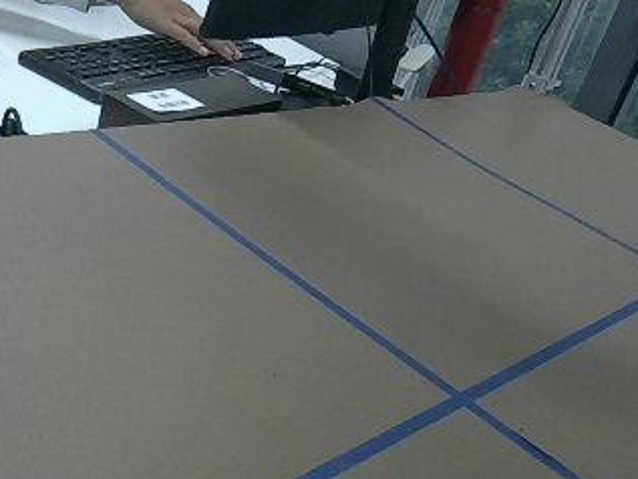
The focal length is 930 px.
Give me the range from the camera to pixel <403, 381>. 59.2 cm
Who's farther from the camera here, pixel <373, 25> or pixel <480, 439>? pixel <373, 25>
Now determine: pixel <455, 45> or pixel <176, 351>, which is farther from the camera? pixel <455, 45>
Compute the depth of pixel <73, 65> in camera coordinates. 118.6 cm
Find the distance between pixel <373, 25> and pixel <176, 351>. 87.8 cm
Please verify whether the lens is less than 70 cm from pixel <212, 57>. no
